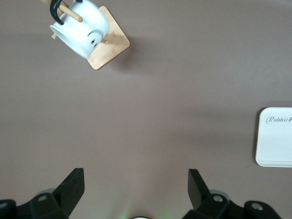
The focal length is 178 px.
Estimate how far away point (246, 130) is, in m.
0.640
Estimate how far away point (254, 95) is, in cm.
62.1
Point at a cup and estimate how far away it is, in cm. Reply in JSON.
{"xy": [82, 27], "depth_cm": 32.9}
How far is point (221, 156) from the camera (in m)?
0.659
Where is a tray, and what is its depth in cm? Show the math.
Position in the image: (275, 137)
Endpoints: (273, 107), (273, 167)
Size in pixels = 167 - 107 = 60 px
True size: about 22.3 cm
Distance = focal length * true size / size in pixels = 178 * 22.3 / 60 = 66.2 cm
